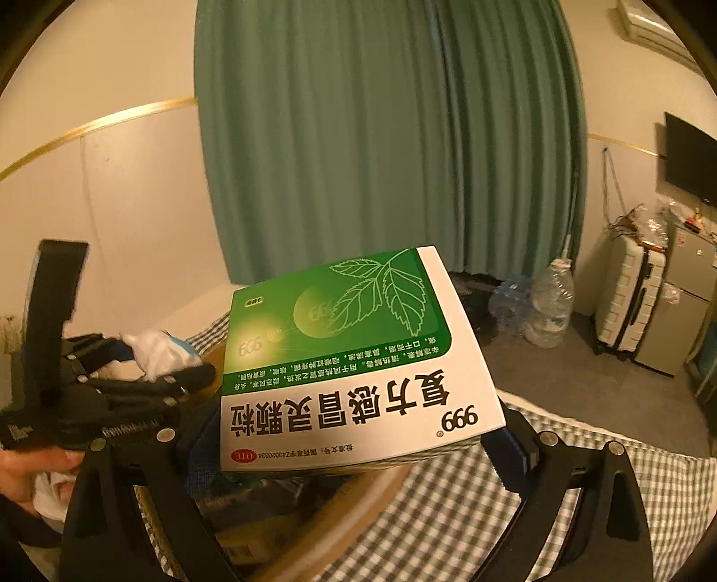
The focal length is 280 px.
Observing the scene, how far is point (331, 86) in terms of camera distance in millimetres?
815

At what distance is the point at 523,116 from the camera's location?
1.205 meters

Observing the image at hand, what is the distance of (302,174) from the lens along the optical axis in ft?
2.866

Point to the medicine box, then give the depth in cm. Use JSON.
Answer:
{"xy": [354, 358], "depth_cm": 9.1}

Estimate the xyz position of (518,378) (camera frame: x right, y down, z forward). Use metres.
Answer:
(0.734, 0.359, 1.086)

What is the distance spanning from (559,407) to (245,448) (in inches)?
50.74

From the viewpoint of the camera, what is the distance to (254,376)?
0.302 ft

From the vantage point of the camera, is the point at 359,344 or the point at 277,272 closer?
the point at 359,344

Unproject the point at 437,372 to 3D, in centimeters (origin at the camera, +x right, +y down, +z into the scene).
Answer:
(2.5, 2.3, 8.3)

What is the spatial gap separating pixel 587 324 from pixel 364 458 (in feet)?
6.183

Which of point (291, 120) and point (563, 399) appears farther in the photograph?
point (563, 399)

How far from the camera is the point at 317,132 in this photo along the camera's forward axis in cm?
85.0

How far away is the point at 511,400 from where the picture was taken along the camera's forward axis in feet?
1.032

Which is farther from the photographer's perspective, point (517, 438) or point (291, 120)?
point (291, 120)

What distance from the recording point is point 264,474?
76 mm

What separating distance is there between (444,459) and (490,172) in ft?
5.991

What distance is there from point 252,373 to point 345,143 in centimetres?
108.4

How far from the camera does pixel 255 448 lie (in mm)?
76
